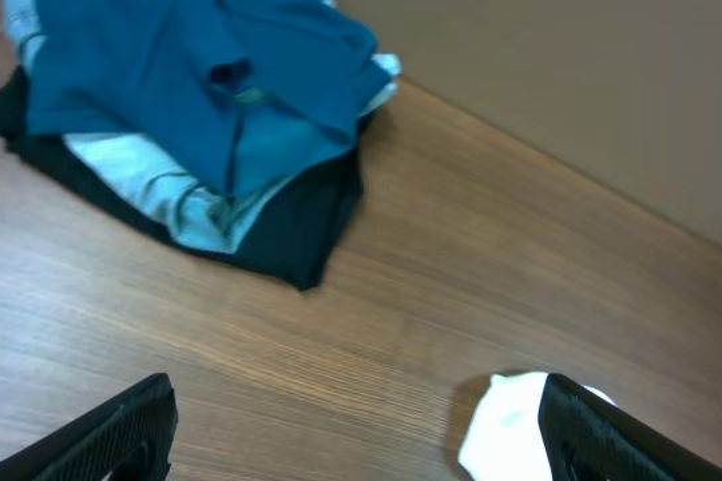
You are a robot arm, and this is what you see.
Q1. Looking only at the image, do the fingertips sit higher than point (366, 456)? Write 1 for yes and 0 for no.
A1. 1.

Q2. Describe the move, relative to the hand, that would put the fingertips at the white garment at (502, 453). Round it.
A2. The move is 13 centimetres right, 27 centimetres down and 19 centimetres forward.

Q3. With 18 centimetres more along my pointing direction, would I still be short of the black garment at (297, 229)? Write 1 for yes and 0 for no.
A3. 1

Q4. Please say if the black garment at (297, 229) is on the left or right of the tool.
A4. left

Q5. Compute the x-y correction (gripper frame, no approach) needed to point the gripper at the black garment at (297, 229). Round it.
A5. The sideways and vertical offset from the gripper's axis to the black garment at (297, 229) is 5 centimetres left and 8 centimetres down.

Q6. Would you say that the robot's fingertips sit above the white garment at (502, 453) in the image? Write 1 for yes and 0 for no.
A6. 1.

